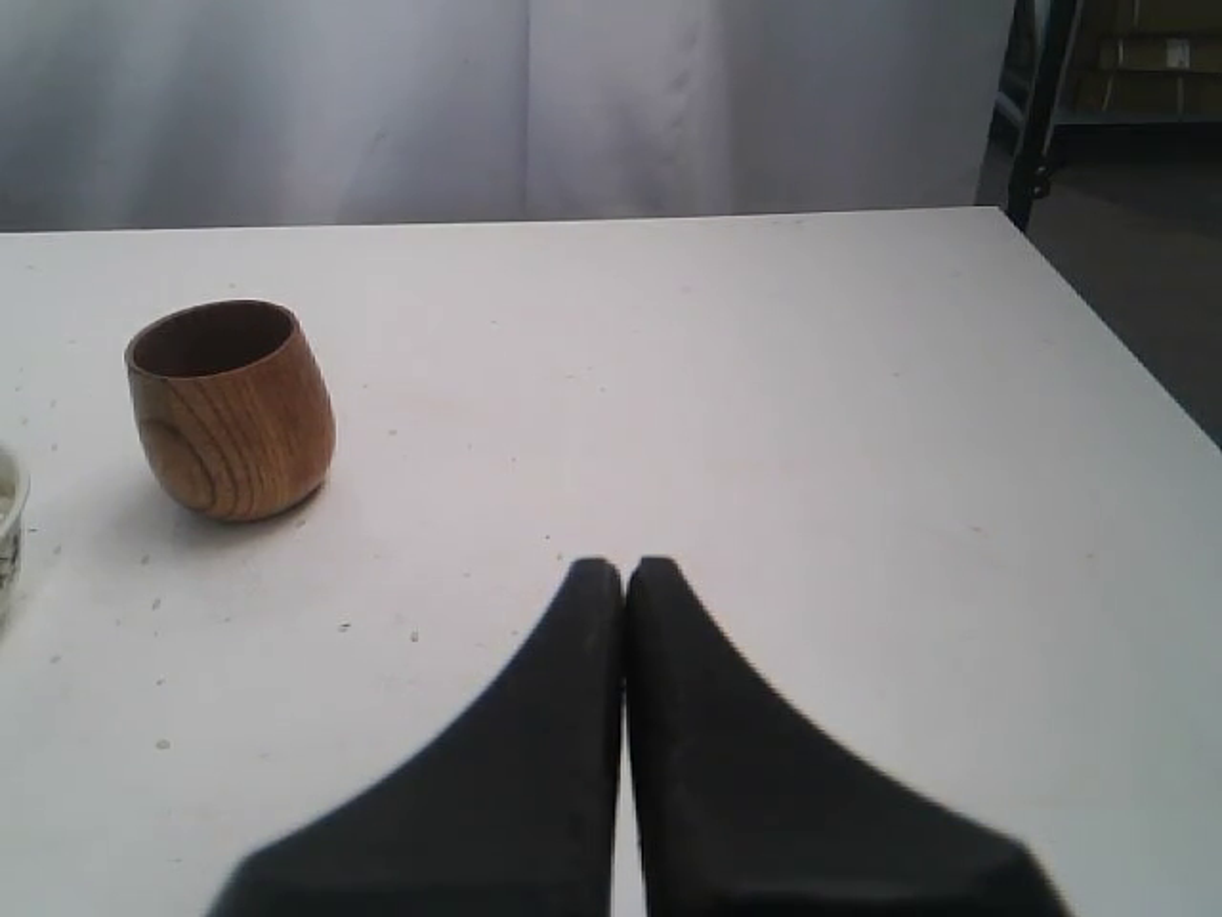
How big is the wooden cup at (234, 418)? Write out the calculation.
Actual span ~ 9.9 cm
Edges: (206, 305), (260, 520)
Span in the image = sqrt((260 - 206)**2 + (520 - 305)**2) = 222 px
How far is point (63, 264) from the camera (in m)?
0.629
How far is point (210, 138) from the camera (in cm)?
83.6
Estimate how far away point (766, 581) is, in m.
0.393
